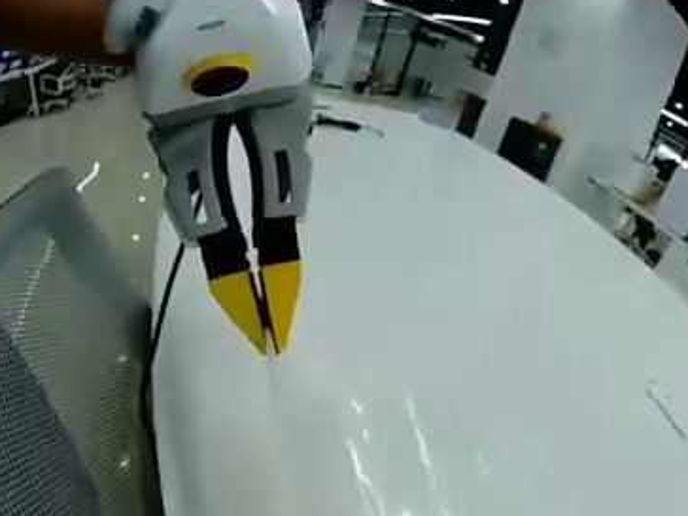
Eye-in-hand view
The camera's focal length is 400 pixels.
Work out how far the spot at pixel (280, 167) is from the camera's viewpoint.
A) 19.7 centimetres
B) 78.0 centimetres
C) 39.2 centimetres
A)
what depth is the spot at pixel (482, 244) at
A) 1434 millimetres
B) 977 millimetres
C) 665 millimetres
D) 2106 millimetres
C)
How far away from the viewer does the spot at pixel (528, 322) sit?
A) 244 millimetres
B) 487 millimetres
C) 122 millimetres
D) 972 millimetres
B)
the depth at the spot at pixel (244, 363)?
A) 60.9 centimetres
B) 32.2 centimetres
B)
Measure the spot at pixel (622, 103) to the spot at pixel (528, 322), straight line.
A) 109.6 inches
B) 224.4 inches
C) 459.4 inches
A)
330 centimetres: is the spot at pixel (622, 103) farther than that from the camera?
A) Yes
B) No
B)
